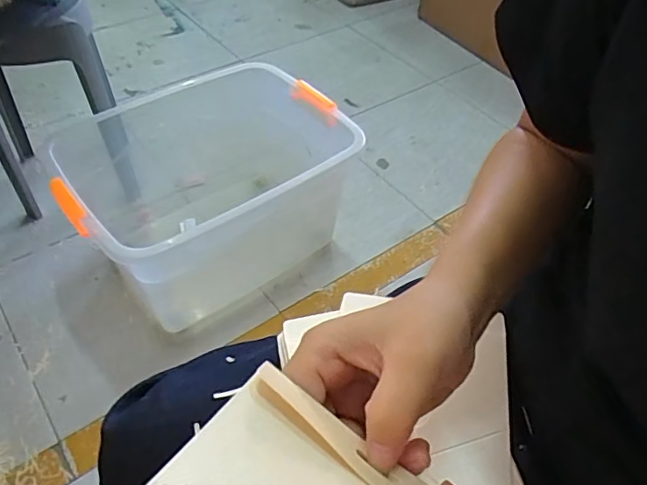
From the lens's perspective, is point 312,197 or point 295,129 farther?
point 295,129

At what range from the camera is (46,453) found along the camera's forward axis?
884 millimetres

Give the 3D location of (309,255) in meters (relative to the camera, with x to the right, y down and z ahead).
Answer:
(-0.031, 0.027, 1.146)

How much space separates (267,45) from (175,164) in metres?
0.748

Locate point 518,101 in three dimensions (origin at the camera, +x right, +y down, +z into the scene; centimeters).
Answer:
(59.2, -43.0, 161.7)

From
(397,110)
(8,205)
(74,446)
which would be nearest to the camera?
(74,446)

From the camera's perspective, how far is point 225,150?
129.8cm

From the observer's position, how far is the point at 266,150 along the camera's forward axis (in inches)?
53.51

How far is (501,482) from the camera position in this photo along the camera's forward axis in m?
0.331

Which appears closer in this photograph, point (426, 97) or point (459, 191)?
point (459, 191)

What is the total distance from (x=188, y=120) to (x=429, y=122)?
0.715 meters

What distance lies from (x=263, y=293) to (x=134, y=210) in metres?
0.407

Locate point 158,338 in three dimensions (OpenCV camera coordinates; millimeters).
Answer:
(-319, 185, 1028)

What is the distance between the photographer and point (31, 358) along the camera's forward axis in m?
0.994

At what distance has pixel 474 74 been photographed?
1684 mm

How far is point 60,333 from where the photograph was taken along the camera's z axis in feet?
3.398

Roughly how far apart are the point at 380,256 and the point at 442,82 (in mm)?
756

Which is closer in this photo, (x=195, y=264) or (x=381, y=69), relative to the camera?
(x=195, y=264)

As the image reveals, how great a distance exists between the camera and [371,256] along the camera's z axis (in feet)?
3.904

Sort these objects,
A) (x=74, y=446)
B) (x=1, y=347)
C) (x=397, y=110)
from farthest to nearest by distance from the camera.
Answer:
(x=397, y=110)
(x=1, y=347)
(x=74, y=446)

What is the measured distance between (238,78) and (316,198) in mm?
343

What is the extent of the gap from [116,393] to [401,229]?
699 millimetres

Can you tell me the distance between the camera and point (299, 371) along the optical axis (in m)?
0.236
